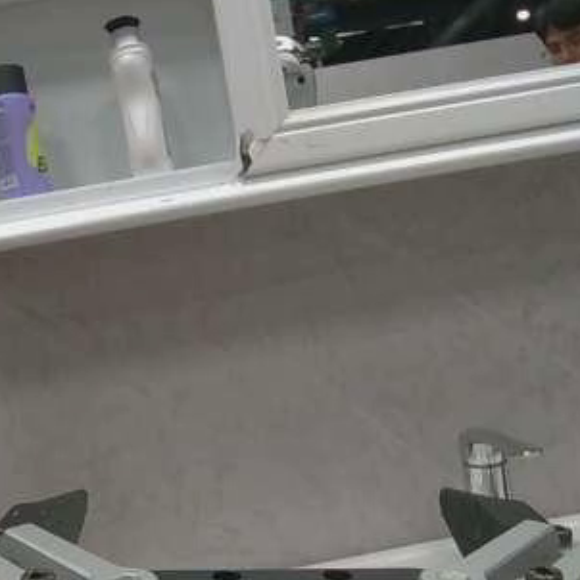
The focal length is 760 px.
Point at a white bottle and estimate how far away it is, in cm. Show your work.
Position in the image: (139, 98)
Edge pixels: (123, 25), (153, 172)
Apparent span = √((153 - 123)² + (172 - 25)²) = 150 px
True span ≈ 13.4 cm
Depth = focal length · true span / apparent span = 760 · 13.4 / 150 = 67.9 cm
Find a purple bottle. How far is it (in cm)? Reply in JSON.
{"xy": [14, 129], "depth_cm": 66.2}
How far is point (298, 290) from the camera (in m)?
0.764
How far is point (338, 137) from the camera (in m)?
0.646
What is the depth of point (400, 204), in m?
0.763
